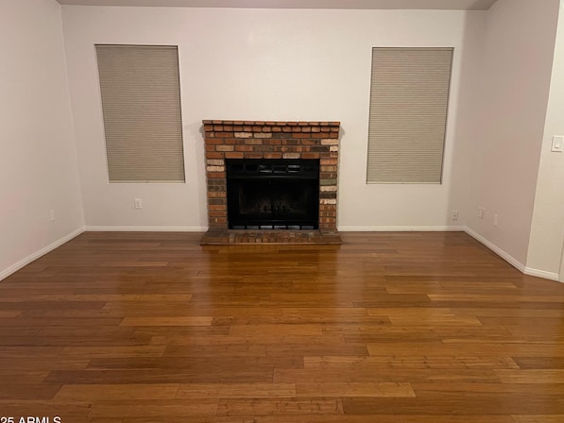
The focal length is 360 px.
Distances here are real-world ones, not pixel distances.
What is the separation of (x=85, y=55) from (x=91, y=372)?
3.60 metres

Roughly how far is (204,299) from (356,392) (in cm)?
135

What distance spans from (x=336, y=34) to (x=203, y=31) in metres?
1.47

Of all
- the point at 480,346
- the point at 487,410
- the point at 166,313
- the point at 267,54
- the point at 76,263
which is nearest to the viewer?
the point at 487,410

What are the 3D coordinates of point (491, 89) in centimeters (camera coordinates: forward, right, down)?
(387, 224, -130)

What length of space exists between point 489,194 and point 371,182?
49.8 inches

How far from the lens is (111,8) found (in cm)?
399

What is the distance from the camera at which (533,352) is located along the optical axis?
204cm

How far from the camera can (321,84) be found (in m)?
4.16

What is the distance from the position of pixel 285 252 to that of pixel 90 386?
7.21 ft

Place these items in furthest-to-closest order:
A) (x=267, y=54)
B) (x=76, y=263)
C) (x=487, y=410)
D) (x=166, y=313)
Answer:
(x=267, y=54)
(x=76, y=263)
(x=166, y=313)
(x=487, y=410)

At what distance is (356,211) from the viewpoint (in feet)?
14.6

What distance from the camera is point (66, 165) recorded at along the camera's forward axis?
4.12 metres

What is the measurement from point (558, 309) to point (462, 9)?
3223mm

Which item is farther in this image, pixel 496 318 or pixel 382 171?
pixel 382 171

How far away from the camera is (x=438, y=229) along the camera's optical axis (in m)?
4.46

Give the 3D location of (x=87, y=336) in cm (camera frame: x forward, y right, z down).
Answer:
(222, -118, 76)

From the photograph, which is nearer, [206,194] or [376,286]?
[376,286]

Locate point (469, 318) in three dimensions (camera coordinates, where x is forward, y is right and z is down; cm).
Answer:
(241, 125, 72)

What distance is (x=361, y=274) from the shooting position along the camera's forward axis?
3138 millimetres

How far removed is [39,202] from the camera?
364cm

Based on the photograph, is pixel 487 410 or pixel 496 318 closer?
pixel 487 410

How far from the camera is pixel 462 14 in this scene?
3.99m
